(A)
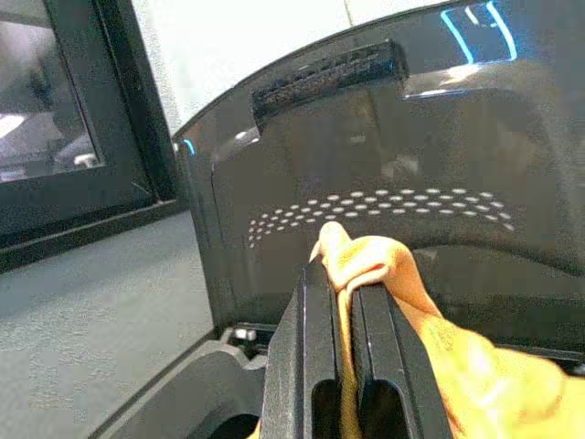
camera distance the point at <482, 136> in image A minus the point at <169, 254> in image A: -33.1 cm.
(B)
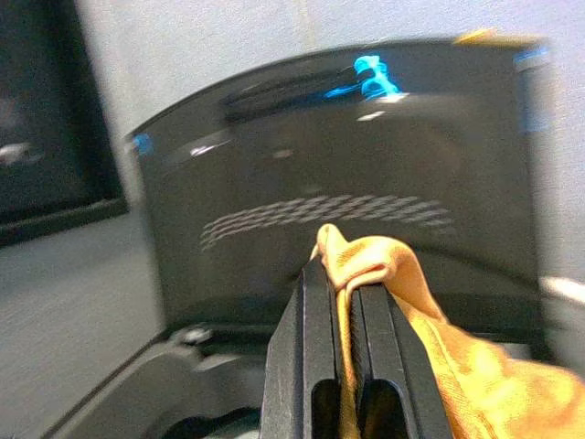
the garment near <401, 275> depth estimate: 9.1 cm.
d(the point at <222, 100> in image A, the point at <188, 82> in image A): 25.0 cm.
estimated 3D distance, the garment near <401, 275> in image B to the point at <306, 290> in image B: 2.4 cm.
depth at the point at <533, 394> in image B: 9.7 cm.
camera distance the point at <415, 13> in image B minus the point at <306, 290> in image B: 35.9 cm.
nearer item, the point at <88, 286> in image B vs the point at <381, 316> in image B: The point at <381, 316> in image B.
